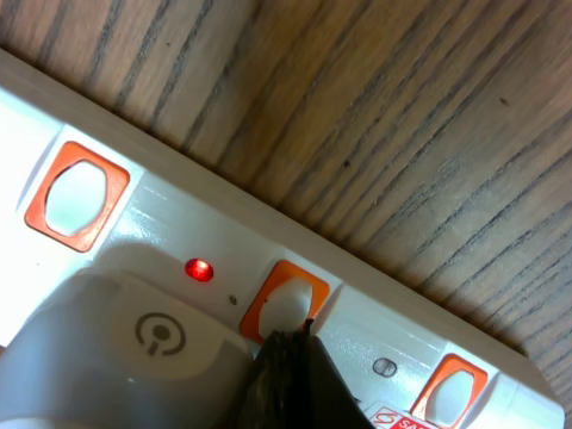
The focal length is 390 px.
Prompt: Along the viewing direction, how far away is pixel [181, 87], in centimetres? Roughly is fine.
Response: roughly 10 centimetres

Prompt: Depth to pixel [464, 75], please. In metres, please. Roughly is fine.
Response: roughly 0.09 metres

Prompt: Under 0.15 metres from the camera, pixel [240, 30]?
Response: yes

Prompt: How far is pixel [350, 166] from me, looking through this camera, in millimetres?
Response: roughly 102 millimetres

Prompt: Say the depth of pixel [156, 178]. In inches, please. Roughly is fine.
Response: roughly 3 inches

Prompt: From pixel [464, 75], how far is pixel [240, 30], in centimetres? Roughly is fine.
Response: roughly 5 centimetres

